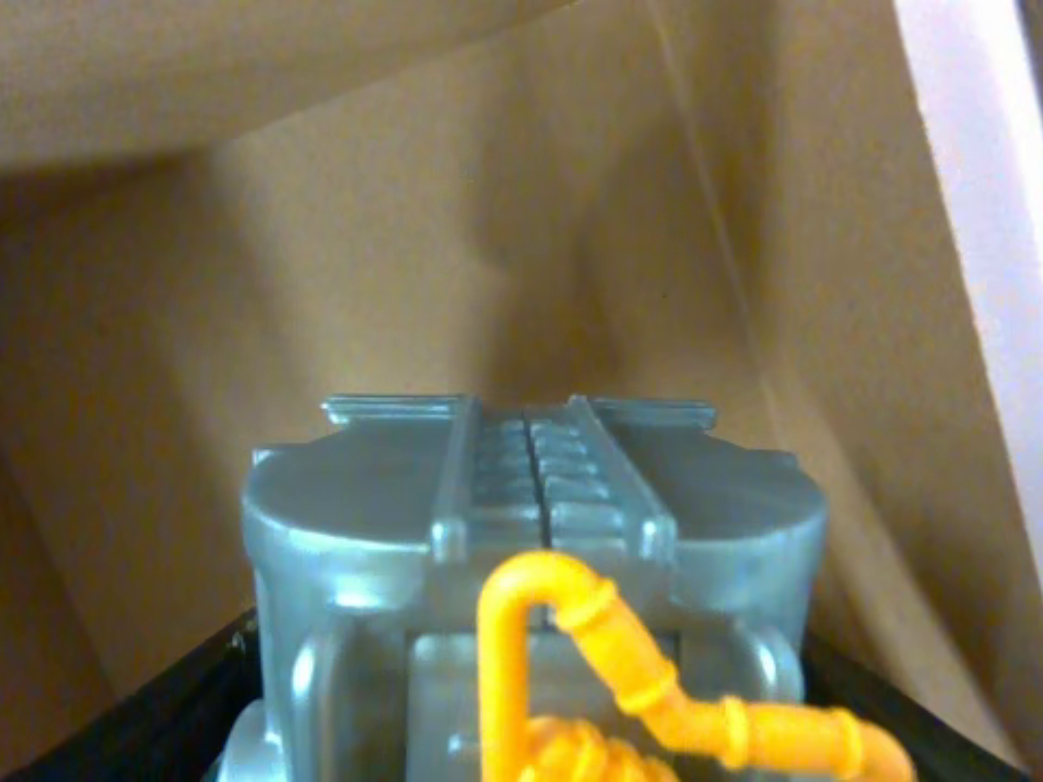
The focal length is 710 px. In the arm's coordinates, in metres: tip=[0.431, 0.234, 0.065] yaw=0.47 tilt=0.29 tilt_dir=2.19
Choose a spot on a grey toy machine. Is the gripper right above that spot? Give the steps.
Grey toy machine: at (366, 704)
Spot straight below the gripper: (526, 492)
Gap right in the image: about -0.012 m
Gap up in the image: about 0.010 m (measured in the arm's xy plane; from this camera angle, the point appears below the landing spot)
Image right, in the arm's axes = (cos(yaw), sin(yaw)) = (cos(0.47), sin(0.47)) = (0.892, 0.453)
Image up, in the arm's axes = (-sin(yaw), cos(yaw)) = (-0.453, 0.892)
Move = gap right * image right + gap up * image up = -0.012 * (0.892, 0.453) + 0.010 * (-0.453, 0.892) = (-0.015, 0.003) m
Goal = tip + move = (0.431, 0.234) + (-0.015, 0.003) = (0.416, 0.237) m
Distance to move = sqrt((-0.015)^2 + 0.003^2) = 0.015 m
Lined up (within 0.02 m)? 0.015 < 0.02, so yes
